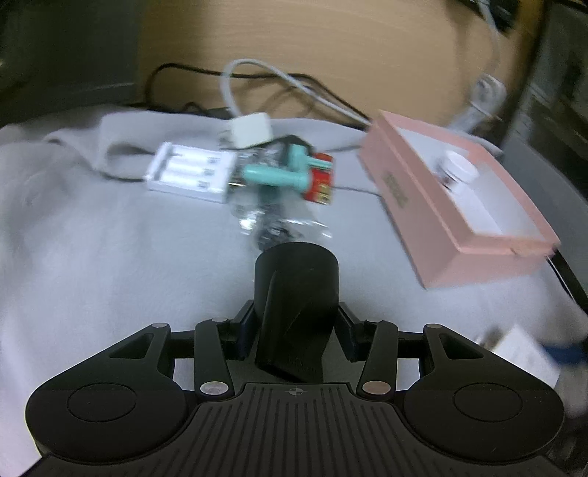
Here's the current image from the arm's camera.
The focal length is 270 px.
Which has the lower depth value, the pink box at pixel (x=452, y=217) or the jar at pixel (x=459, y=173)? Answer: Closer: the pink box
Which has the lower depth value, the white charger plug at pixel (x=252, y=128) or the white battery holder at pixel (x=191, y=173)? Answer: Closer: the white battery holder
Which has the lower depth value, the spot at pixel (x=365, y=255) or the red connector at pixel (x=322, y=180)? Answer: Closer: the spot at pixel (x=365, y=255)
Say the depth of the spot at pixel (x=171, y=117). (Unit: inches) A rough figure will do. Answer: I'd estimate 9 inches.
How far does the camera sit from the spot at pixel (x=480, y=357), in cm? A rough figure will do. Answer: Roughly 7 centimeters from the viewpoint.
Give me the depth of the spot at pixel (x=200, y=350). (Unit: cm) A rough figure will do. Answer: Maybe 8 centimeters.
